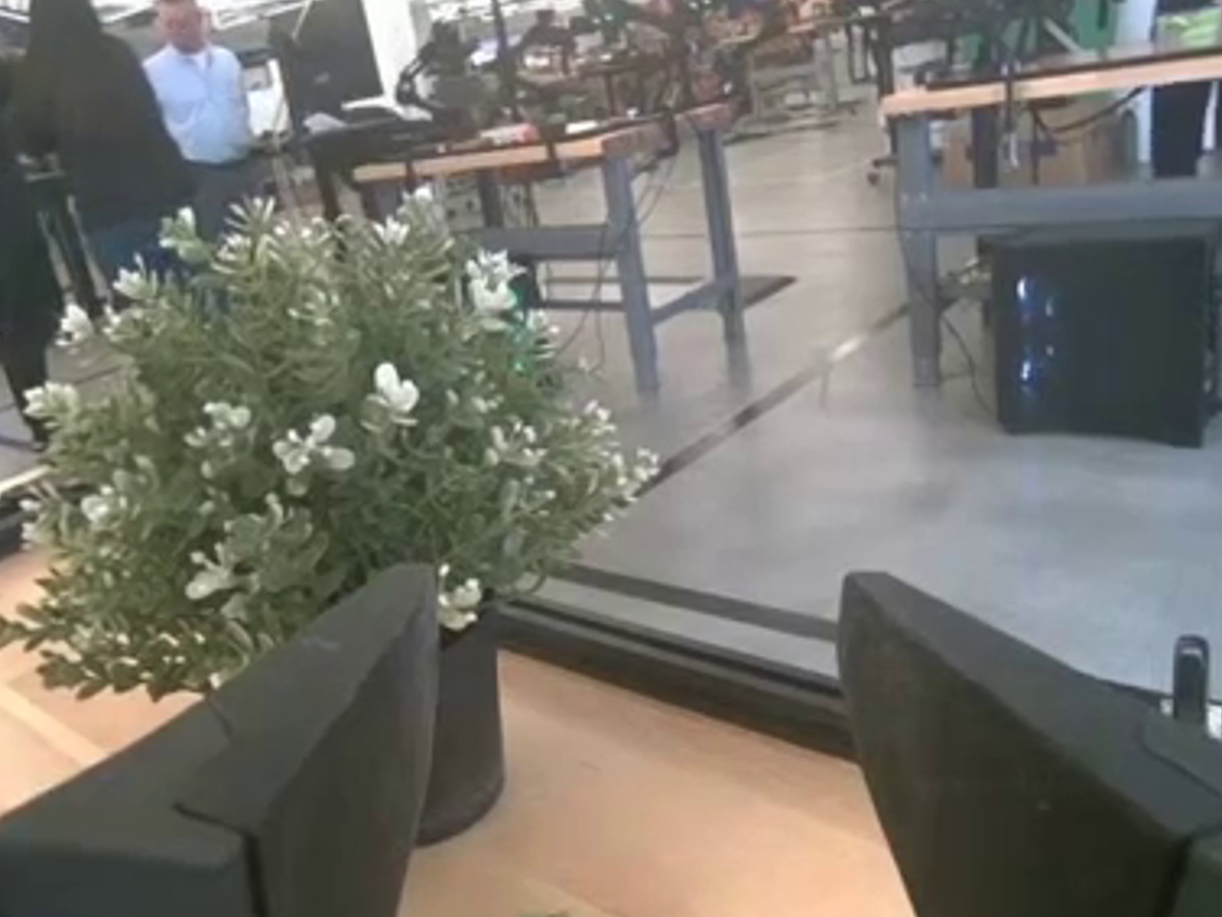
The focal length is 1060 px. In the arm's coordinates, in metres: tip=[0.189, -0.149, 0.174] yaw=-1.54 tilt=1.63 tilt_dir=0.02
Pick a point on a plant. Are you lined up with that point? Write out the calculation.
Plant: pixel (336, 437)
Where the gripper would land if it went straight down: below the image
Gap right in the image ≈ -0.074 m
Gap up in the image ≈ 0.182 m
Image right, in the arm's axes = (cos(yaw), sin(yaw)) = (cos(-1.54), sin(-1.54)) = (0.031, -1.000)
Image up, in the arm's axes = (-sin(yaw), cos(yaw)) = (1.000, 0.031)
Move = gap right × image right + gap up × image up = -0.074 × (0.031, -1.000) + 0.182 × (1.000, 0.031) = (0.180, 0.080) m
New position = tip + move = (0.189, -0.149) + (0.180, 0.080) = (0.369, -0.069) m
Length of the move = √(0.180² + 0.080²) = 0.197 m
Lined up (within 0.02 m)? 0.197 ≥ 0.02, so no
